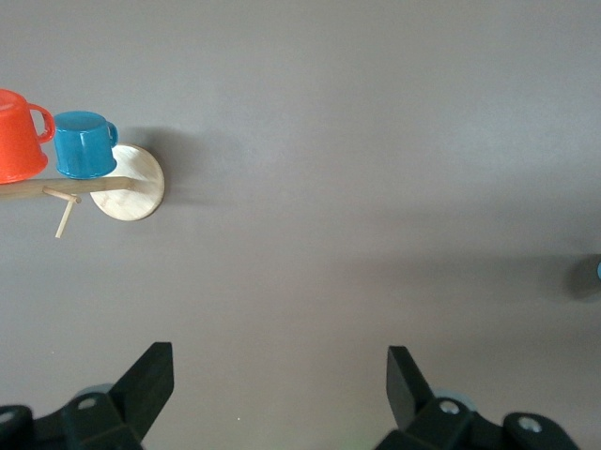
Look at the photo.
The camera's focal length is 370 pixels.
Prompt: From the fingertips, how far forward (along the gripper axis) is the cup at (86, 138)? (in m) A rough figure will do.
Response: 0.30 m

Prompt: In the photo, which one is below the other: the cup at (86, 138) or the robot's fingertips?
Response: the robot's fingertips

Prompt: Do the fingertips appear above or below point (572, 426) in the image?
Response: above

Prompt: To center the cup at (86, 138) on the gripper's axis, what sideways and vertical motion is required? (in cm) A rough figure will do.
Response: left 26 cm, up 15 cm

